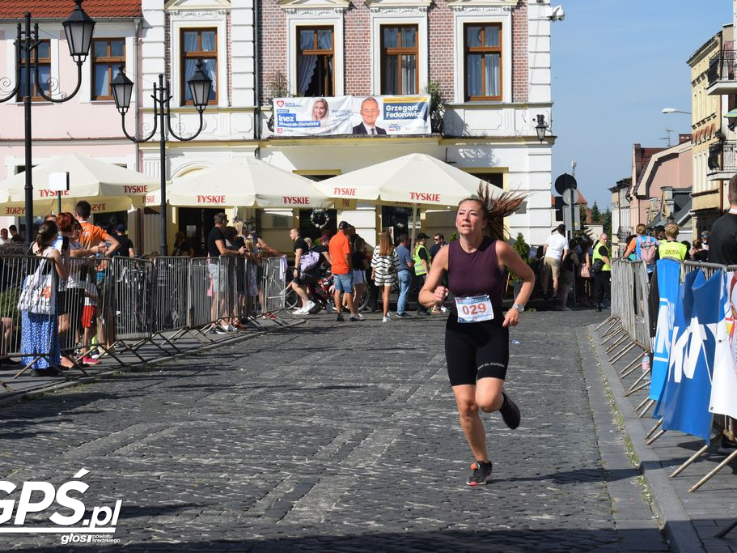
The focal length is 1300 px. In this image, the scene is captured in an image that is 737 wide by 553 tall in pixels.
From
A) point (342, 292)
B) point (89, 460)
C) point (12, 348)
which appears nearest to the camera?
point (89, 460)

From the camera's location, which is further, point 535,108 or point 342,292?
point 535,108

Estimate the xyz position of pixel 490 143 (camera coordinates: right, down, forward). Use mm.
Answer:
(3328, -3615, 35358)

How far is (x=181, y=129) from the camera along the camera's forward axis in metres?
35.7

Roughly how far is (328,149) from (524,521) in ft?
94.4

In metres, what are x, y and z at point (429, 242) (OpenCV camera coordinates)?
(1.66, -0.92, 34.96)

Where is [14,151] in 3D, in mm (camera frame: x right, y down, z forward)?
(-9917, -3487, 36397)

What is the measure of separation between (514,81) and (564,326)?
12.3 metres

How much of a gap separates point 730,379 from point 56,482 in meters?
4.01

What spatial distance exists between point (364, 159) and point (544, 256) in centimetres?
643

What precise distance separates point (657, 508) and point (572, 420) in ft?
12.7

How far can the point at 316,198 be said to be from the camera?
26.9m

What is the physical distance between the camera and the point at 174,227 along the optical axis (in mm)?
35748

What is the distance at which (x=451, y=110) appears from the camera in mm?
35301

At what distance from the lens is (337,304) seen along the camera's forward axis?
25.7 metres

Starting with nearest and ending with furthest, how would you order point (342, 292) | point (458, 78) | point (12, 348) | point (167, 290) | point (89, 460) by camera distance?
point (89, 460) → point (12, 348) → point (167, 290) → point (342, 292) → point (458, 78)

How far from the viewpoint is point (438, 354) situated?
57.9 feet

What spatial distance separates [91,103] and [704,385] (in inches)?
1194

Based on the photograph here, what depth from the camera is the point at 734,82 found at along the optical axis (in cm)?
5851

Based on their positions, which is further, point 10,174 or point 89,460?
point 10,174

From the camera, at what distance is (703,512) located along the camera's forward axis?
690 centimetres

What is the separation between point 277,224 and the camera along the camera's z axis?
35.5m

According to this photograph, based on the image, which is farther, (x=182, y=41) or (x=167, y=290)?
(x=182, y=41)
